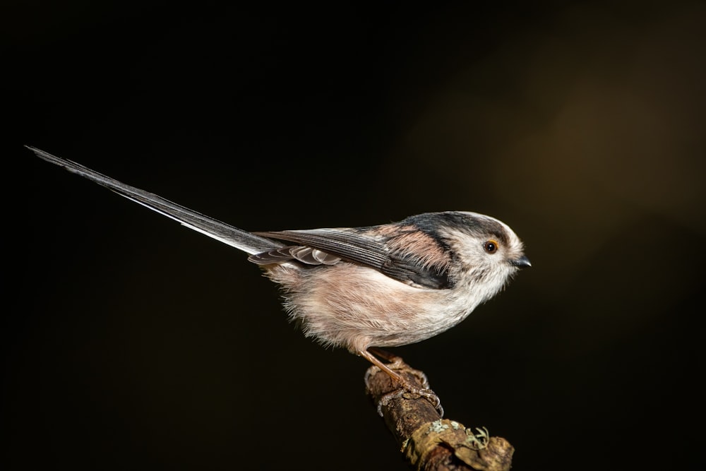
Guess how far the bird is from the lens. Answer in a sentence.
Answer:
The z-distance from the camera to the bird is 22.4 centimeters.
How long is it, the bird? Answer in a sentence.
Answer:
Judging from the image, the bird is about 13.1 centimeters long.
